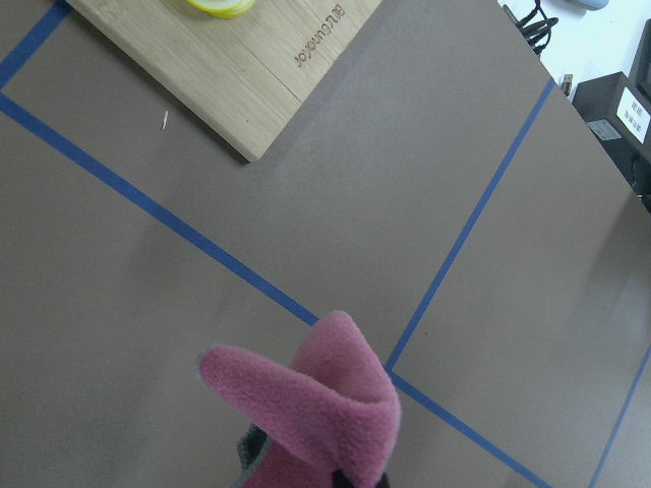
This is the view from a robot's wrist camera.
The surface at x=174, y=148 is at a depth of 35.9 cm.
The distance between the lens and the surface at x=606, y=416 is 63.9 cm.
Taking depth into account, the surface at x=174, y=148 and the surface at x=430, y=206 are 25.3 cm apart.
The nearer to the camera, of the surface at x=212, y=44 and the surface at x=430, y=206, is the surface at x=212, y=44.
